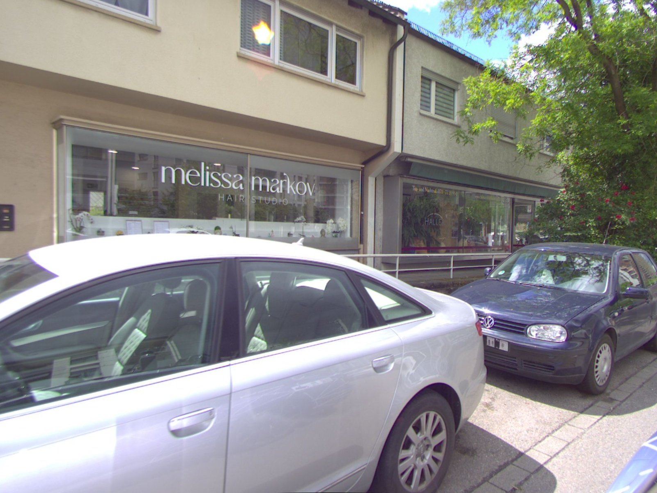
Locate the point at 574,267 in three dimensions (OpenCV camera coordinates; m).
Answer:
(3.91, 0.33, 6.47)

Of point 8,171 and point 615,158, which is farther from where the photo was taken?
point 615,158

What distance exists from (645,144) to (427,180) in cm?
539

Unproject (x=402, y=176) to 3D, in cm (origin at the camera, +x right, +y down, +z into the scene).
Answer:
(202, -184, 1108)

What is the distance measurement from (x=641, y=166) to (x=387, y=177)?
625 cm

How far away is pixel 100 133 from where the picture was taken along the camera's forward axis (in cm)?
666

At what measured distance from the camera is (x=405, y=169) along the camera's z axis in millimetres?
12070

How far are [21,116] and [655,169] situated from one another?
44.9 feet

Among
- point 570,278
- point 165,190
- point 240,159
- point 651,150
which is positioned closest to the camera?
point 570,278

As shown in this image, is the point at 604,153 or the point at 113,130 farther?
the point at 604,153

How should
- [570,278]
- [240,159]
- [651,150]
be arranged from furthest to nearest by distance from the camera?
[651,150] > [240,159] > [570,278]

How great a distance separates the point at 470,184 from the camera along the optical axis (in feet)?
43.1

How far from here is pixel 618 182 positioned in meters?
10.6

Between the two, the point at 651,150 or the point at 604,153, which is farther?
the point at 604,153

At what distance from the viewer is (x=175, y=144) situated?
7523mm

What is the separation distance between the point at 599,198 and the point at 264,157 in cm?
864

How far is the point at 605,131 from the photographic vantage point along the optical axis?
9.31 m

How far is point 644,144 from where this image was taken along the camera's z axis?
982 centimetres

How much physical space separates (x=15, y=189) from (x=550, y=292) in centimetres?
766

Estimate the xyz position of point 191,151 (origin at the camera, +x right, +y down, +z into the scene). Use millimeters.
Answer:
(-2706, -1798, 8045)

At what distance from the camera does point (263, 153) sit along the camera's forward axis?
8.46 metres

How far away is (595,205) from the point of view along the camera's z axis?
1068 cm

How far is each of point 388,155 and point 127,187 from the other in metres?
8.63
